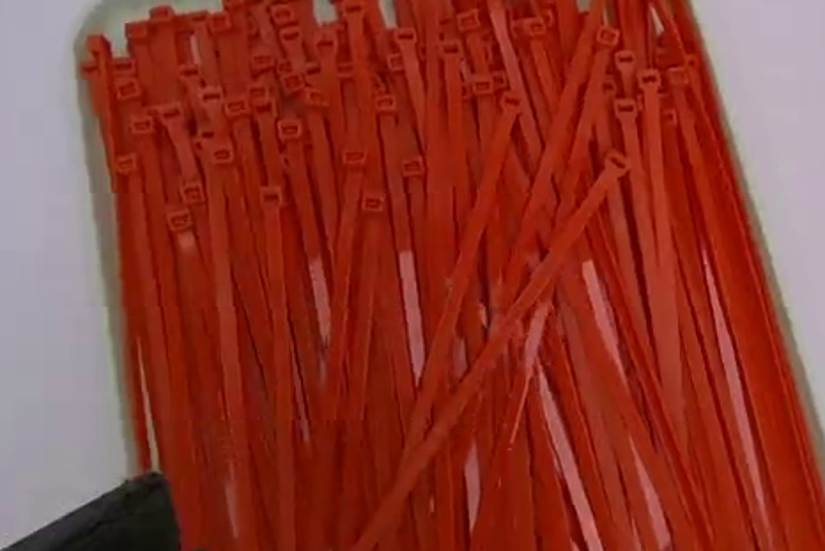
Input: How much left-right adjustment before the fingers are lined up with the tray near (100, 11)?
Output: 17.5cm left
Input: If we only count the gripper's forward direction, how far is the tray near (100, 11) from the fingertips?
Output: 23.5cm
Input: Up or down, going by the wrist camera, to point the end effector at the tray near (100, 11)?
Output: Up
